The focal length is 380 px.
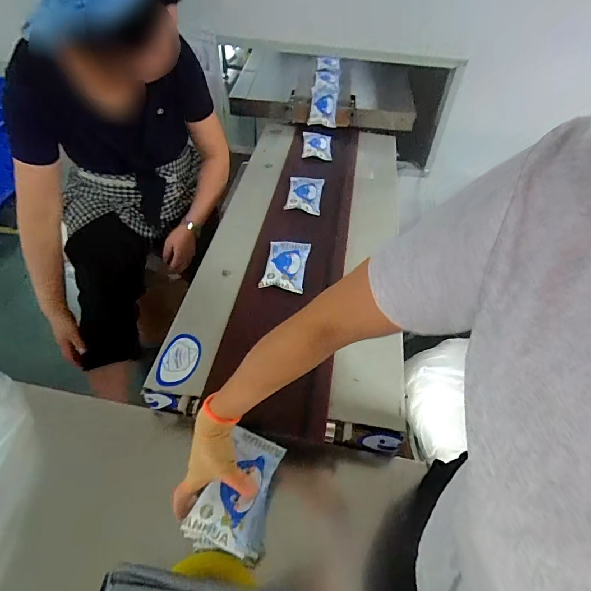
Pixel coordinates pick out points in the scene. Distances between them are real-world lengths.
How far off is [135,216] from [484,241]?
106.0 cm

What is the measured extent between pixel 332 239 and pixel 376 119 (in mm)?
616

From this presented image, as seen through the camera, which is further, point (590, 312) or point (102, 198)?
point (102, 198)

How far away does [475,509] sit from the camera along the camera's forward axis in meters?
0.21

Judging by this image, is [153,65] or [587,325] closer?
[587,325]

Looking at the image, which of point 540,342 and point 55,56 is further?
point 55,56

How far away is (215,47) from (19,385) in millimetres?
974

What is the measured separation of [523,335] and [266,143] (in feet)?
3.47

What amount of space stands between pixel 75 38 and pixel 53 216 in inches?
15.01

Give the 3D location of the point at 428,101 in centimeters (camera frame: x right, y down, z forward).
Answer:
(44.6, -65.2, 128.2)

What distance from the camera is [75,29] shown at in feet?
2.27

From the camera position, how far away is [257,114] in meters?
1.19

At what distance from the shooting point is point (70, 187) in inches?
42.81

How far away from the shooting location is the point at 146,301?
121.1 centimetres

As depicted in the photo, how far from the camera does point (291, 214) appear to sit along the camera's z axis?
914 millimetres

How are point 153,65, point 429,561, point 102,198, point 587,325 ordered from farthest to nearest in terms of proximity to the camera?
1. point 102,198
2. point 153,65
3. point 429,561
4. point 587,325

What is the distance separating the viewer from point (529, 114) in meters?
1.09

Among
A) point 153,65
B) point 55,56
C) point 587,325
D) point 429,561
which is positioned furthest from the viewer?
point 153,65

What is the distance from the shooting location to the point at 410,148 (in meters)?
1.23

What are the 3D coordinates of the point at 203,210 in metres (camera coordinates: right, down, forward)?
(-0.251, -0.232, 1.041)

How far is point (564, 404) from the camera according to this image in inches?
6.99

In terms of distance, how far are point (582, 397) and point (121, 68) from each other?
973 millimetres

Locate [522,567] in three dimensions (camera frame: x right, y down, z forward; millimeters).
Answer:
(108, 129, 181)
